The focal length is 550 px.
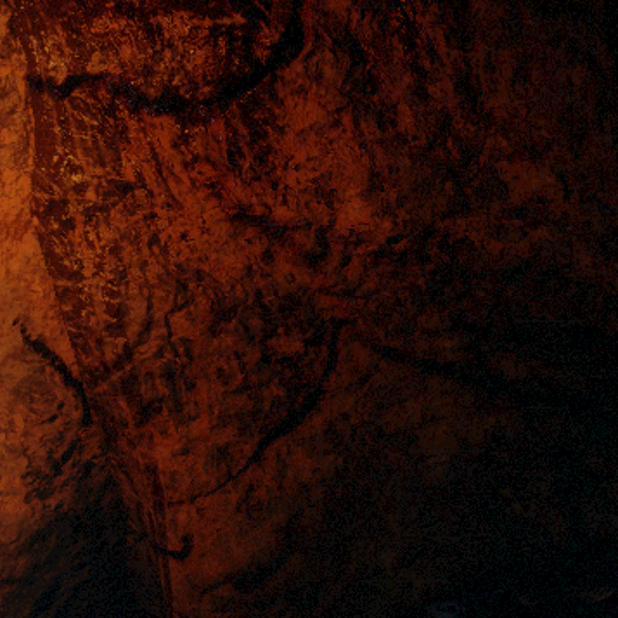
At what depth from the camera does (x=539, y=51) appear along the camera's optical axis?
7.24 feet

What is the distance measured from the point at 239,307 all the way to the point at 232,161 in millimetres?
802

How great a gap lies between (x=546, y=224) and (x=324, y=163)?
1116mm

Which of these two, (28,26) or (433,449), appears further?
(433,449)

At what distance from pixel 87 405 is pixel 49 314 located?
594mm

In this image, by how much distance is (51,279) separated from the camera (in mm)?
3318

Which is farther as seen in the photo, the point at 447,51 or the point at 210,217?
the point at 210,217

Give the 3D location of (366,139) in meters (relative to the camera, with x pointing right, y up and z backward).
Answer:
(0.27, 0.81, -2.53)

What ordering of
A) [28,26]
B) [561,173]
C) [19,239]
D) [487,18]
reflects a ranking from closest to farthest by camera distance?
[487,18]
[561,173]
[28,26]
[19,239]

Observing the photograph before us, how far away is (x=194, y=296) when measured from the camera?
3126mm

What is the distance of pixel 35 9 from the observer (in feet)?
8.95

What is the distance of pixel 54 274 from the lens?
10.8 feet

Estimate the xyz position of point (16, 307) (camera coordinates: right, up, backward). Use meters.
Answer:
(-1.60, 0.05, -3.45)

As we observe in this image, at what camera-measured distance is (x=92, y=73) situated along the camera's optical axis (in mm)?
2737

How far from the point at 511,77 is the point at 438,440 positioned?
212 cm

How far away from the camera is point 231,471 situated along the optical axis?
3.40m

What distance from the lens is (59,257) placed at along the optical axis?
3207mm

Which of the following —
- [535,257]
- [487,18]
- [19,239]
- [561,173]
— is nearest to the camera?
[487,18]

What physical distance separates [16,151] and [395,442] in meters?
2.61

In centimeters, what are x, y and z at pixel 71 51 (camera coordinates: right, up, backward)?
(-114, 126, -274)

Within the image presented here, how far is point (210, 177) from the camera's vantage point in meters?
2.80

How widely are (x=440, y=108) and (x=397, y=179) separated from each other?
396 millimetres

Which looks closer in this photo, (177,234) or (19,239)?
(177,234)
